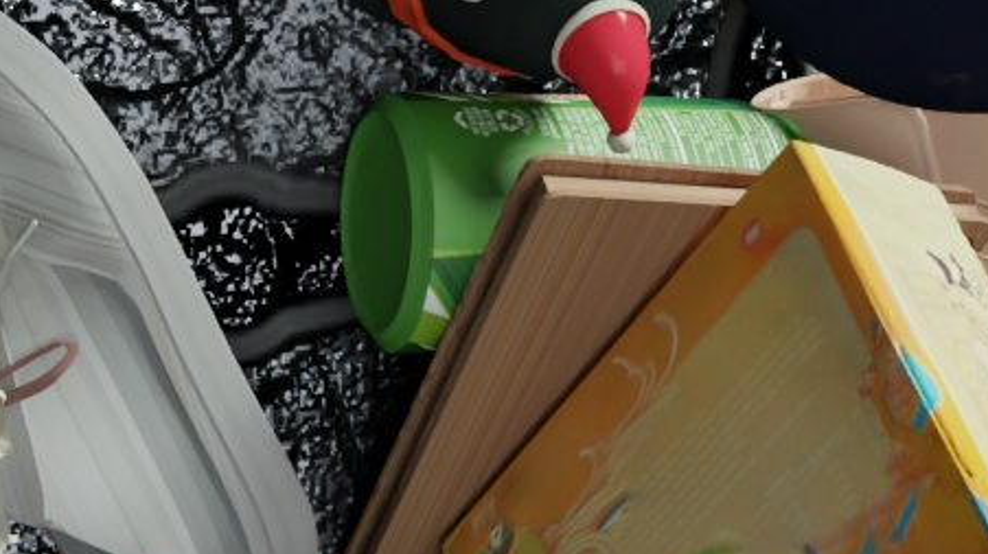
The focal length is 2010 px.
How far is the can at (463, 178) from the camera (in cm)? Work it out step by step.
Opposite edges: (368, 334), (772, 113)
Physical span ≈ 15.1 cm
Apparent span = √((772 − 368)² + (334 − 113)²) = 460 px
Depth = focal length × physical span ÷ apparent span = 2010 × 15.1 ÷ 460 = 66.0 cm
